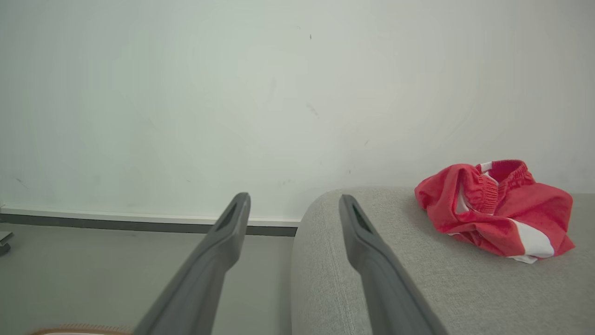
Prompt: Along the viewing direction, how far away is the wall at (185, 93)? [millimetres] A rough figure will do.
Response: ~560 mm.

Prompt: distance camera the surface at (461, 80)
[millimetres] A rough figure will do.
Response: ~552 mm.

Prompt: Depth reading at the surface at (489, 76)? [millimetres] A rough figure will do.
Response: ~545 mm.

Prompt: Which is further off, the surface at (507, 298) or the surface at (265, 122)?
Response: The surface at (265, 122).

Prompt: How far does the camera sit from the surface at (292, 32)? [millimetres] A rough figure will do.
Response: ~504 mm.

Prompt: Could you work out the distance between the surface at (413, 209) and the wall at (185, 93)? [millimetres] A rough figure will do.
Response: ~570 mm.

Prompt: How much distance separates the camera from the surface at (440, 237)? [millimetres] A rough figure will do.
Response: ~287 mm.

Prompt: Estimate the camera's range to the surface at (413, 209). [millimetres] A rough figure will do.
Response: ~344 mm.

